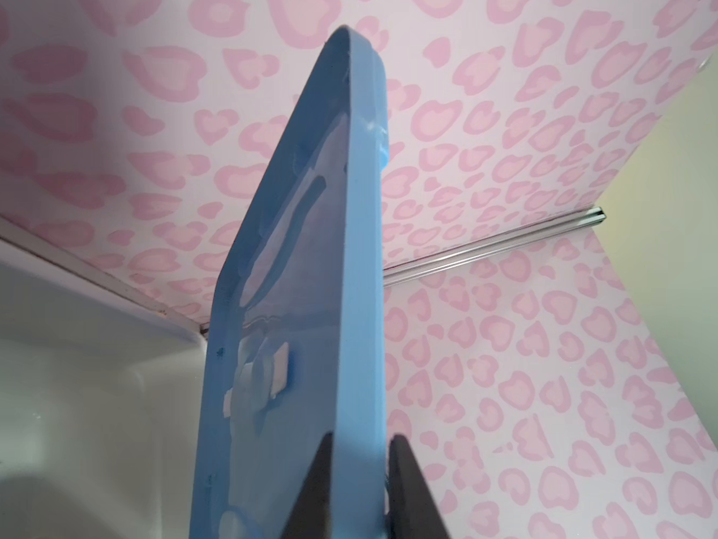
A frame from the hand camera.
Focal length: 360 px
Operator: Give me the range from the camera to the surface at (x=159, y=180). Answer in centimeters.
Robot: 42.7 cm
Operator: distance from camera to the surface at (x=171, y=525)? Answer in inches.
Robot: 13.4 in
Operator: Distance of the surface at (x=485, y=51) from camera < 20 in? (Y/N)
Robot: Y
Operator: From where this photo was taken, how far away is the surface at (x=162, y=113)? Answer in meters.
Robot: 0.353 m
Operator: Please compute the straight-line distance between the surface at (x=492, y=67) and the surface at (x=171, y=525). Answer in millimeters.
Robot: 560 mm
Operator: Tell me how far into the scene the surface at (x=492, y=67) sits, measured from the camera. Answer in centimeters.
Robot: 42.4 cm
